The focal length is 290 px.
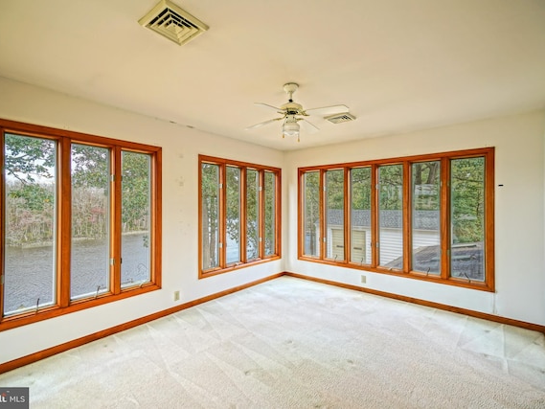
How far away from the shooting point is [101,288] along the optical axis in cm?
324

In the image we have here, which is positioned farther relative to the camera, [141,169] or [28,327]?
[141,169]

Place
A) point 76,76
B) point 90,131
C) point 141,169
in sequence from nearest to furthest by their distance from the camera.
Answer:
1. point 76,76
2. point 90,131
3. point 141,169

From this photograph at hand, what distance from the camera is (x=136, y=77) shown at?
2.48 m

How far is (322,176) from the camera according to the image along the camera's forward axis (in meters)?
5.44

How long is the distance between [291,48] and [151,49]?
1.00 m

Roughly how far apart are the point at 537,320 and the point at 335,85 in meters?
3.59

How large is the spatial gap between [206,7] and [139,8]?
38 cm

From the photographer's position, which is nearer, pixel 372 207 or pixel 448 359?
pixel 448 359

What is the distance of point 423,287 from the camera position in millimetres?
4218

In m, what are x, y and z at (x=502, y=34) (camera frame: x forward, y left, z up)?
(1.88, -1.49, 1.10)

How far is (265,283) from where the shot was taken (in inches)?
208

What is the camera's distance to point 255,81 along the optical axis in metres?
2.55

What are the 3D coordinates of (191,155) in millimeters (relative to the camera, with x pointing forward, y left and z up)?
(4096, 1169, 699)

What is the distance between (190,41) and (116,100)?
156 centimetres

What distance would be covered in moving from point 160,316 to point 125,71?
2.87 metres

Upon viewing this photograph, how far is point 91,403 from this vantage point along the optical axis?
6.88 feet

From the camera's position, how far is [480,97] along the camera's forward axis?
2987 millimetres

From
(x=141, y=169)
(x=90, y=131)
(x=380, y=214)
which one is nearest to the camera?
(x=90, y=131)

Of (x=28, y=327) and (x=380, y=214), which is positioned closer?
(x=28, y=327)

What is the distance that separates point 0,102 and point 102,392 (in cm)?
261

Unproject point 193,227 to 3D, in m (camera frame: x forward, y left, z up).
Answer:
(4.13, 1.15, -0.33)

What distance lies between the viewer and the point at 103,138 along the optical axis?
318 centimetres
